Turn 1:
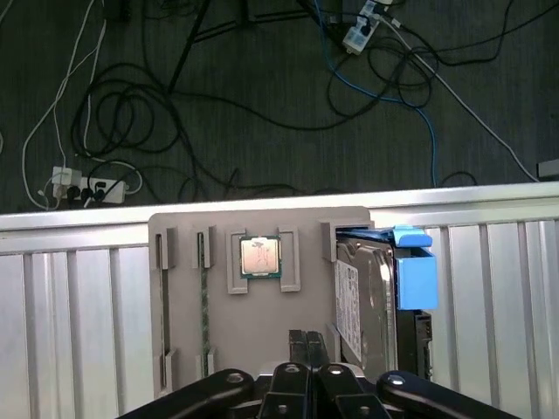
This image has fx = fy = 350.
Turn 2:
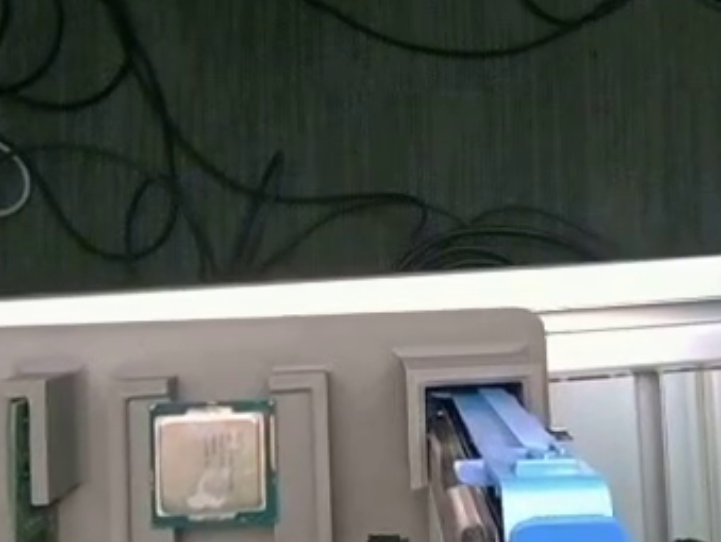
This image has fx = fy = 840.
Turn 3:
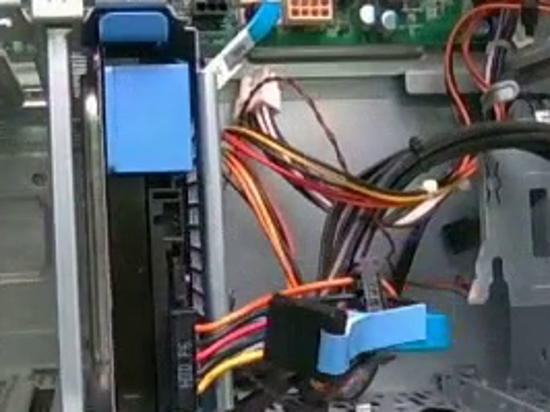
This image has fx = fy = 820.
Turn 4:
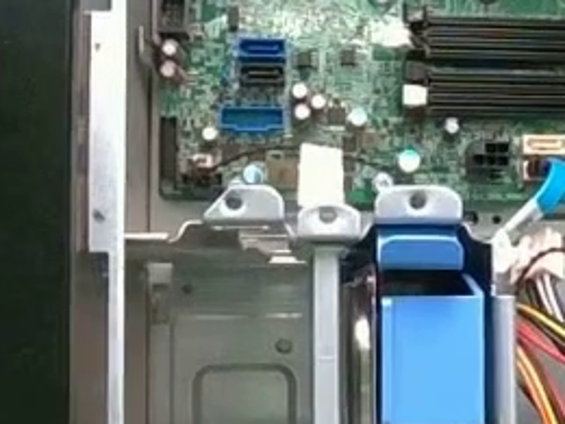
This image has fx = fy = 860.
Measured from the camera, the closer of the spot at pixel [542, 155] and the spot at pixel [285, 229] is the spot at pixel [285, 229].
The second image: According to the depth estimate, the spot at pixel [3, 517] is 276 millimetres from the camera.
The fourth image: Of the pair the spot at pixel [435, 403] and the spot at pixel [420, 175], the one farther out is the spot at pixel [420, 175].
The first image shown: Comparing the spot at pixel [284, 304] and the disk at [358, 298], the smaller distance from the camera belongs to the disk at [358, 298].
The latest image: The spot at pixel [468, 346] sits 168 millimetres from the camera.
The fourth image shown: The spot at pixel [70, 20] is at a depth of 159 millimetres.
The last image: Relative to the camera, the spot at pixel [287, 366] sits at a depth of 323 millimetres.
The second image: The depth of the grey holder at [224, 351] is 271 millimetres.
